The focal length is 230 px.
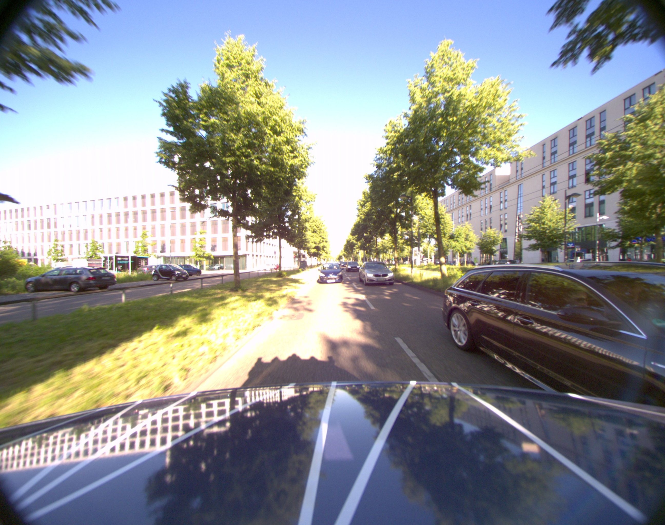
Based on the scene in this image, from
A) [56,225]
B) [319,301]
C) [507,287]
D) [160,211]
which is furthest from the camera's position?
[56,225]

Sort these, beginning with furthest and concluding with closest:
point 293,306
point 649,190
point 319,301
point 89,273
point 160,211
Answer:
1. point 160,211
2. point 89,273
3. point 649,190
4. point 319,301
5. point 293,306

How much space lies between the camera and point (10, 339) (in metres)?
4.83

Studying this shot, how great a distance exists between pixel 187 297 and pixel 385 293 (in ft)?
30.1

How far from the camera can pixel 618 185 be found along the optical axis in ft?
38.9

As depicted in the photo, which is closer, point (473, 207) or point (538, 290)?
point (538, 290)

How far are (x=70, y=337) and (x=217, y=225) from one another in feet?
153

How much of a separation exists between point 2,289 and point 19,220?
86.4 meters

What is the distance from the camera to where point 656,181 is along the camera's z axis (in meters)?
12.2

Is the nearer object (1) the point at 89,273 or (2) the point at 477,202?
(1) the point at 89,273

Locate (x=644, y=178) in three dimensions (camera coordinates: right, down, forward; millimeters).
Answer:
(14863, -4135, 11164)

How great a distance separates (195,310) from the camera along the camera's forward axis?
7.63 meters

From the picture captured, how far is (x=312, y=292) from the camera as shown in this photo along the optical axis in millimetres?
12871

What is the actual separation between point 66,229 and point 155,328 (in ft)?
273

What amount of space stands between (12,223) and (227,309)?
10418cm

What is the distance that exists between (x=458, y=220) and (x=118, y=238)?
315ft

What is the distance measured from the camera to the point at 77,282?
44.6 ft

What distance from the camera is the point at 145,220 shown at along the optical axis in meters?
52.1

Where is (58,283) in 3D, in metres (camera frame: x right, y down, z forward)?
(-16.02, 1.10, 13.59)

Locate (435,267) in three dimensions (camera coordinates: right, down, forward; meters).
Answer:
(15.24, 0.36, 34.93)

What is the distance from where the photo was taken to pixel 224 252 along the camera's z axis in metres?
46.1

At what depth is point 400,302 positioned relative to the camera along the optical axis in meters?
9.36

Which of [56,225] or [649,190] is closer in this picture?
[649,190]
